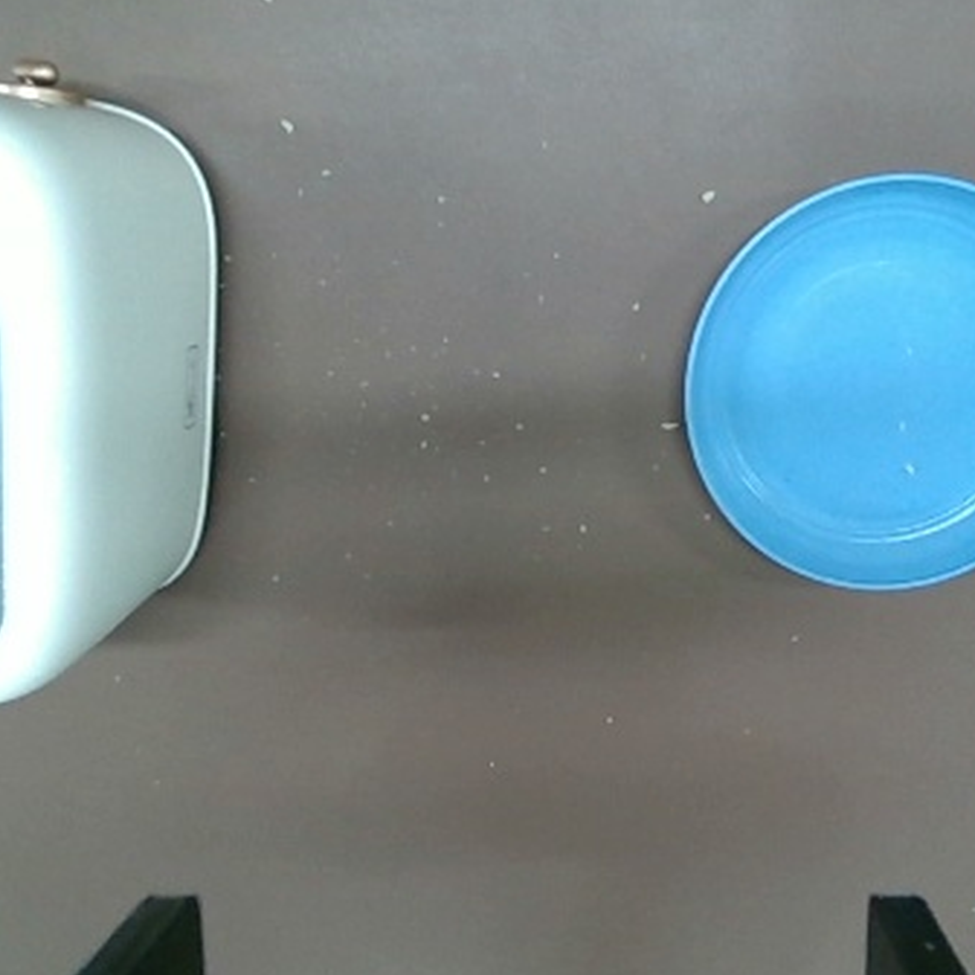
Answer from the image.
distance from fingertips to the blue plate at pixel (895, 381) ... 17 inches.
